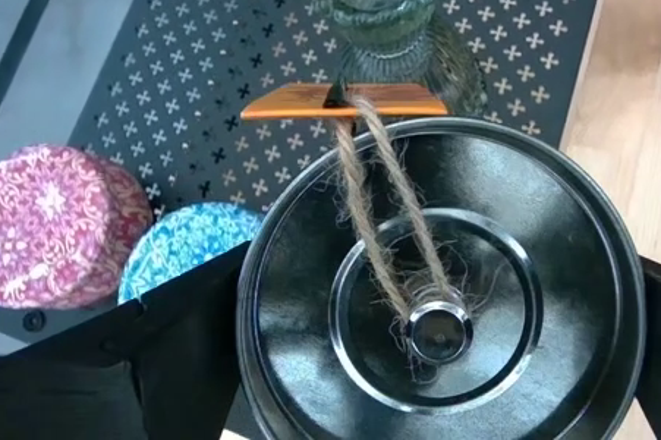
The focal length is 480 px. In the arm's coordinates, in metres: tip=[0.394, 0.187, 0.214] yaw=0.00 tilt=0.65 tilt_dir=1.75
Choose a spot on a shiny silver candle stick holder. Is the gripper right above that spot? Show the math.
Shiny silver candle stick holder: at (440, 295)
Going straight down, the gripper lands at: (427, 263)
Offset right in the image ≈ 0.003 m
Offset up in the image ≈ -0.008 m
Image right, in the arm's axes = (cos(yaw), sin(yaw)) = (cos(0.00), sin(0.00)) = (1.000, 0.000)
Image up, in the arm's axes = (-sin(yaw), cos(yaw)) = (0.000, 1.000)
Move = offset right × image right + offset up × image up = 0.003 × (1.000, 0.000) + (-0.008) × (0.000, 1.000) = (0.003, -0.008) m
Target = tip + move = (0.394, 0.187) + (0.003, -0.008) = (0.397, 0.179) m
Length of the move = √(0.003² + (-0.008)²) = 0.009 m
Lined up (within 0.02 m)? 0.009 < 0.02, so yes
